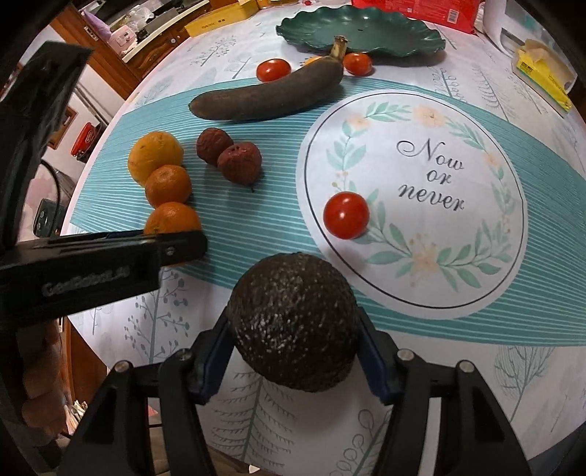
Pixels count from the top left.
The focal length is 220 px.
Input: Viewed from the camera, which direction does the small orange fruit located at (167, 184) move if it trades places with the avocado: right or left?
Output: Right.
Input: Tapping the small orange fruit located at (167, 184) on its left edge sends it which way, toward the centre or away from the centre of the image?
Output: Toward the centre.
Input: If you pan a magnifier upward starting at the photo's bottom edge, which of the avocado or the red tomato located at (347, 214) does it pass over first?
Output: The avocado.
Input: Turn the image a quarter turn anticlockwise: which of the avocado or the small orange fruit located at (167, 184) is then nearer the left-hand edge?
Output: The small orange fruit.
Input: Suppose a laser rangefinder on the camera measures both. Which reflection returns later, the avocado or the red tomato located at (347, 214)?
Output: The red tomato.
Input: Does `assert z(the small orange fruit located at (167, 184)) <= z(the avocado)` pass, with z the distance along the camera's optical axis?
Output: No.
